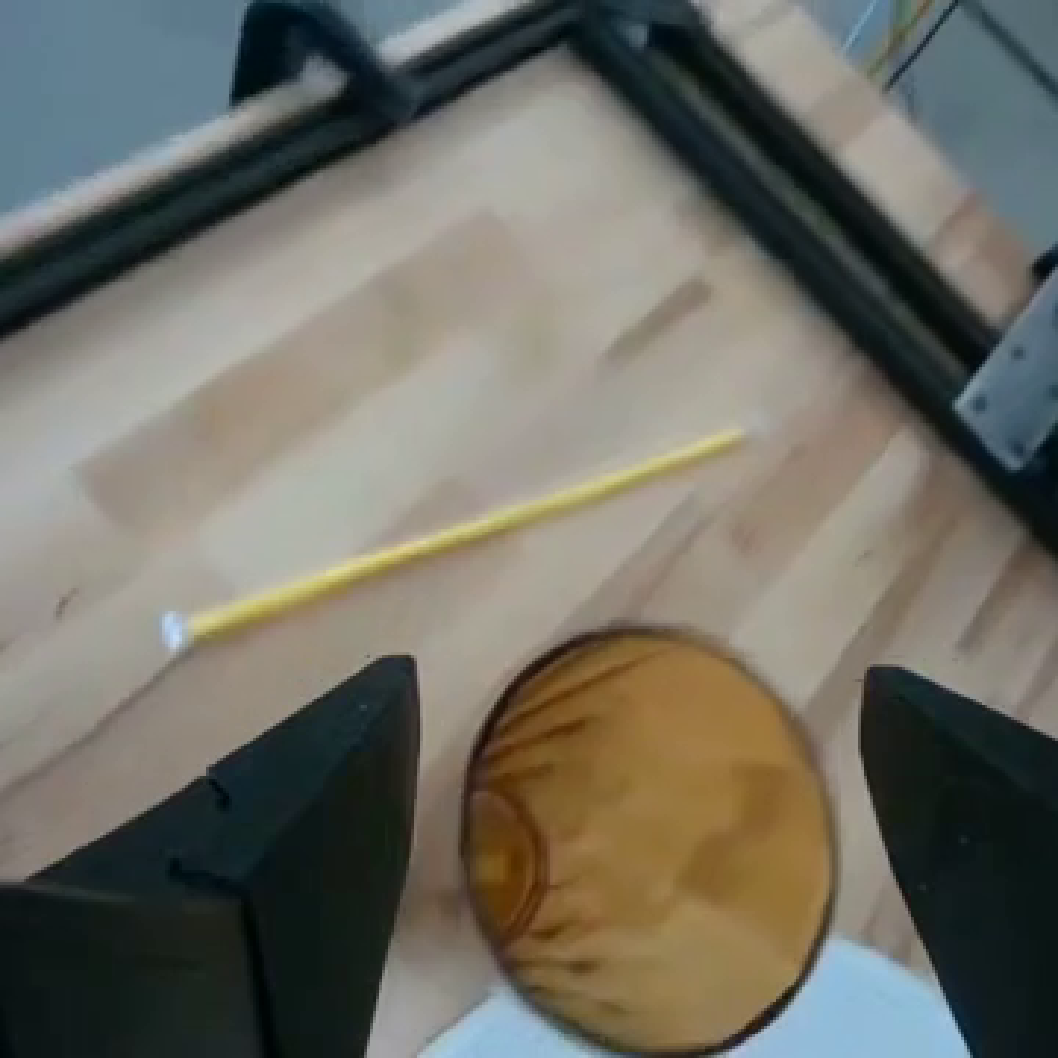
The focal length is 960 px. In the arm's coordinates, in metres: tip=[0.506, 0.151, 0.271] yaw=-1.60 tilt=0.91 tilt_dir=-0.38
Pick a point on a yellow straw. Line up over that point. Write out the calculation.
Yellow straw: at (183, 630)
Spot straight below the gripper: (294, 916)
Error right in the picture ≈ -0.051 m
Error up in the picture ≈ 0.090 m
Picture right, in the arm's axes = (cos(yaw), sin(yaw)) = (cos(-1.60), sin(-1.60)) = (-0.029, -1.000)
Picture up, in the arm's axes = (-sin(yaw), cos(yaw)) = (1.000, -0.029)
Move = error right · picture right + error up · picture up = -0.051 · (-0.029, -1.000) + 0.090 · (1.000, -0.029) = (0.091, 0.048) m
New position = tip + move = (0.506, 0.151) + (0.091, 0.048) = (0.597, 0.199) m
Length of the move = √(0.091² + 0.048²) = 0.103 m
Lined up before the move (within 0.02 m)? 0.103 ≥ 0.02, so no
